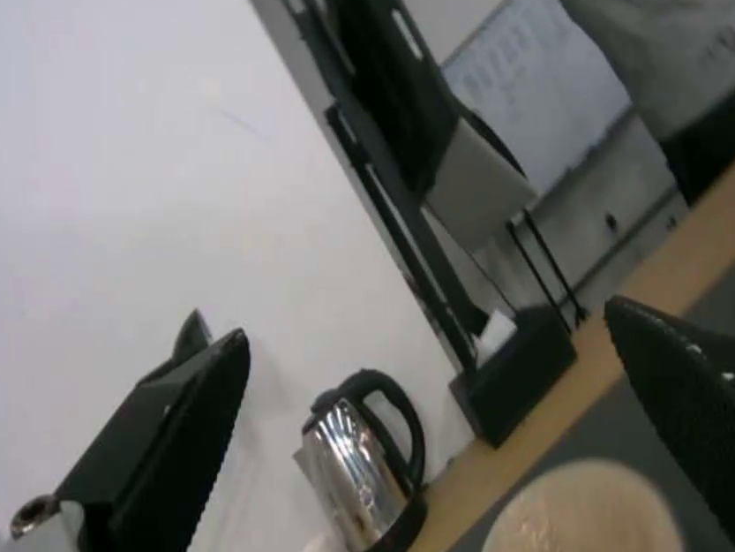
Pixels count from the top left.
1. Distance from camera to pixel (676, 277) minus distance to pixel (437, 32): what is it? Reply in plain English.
Roughly -92.3 inches.
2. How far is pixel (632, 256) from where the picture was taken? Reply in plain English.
Roughly 120.1 inches.
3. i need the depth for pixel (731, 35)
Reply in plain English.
Approximately 40.7 inches.
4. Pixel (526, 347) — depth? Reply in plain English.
Its depth is about 29.0 inches.
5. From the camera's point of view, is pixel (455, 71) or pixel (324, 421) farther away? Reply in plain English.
It would be pixel (455, 71).
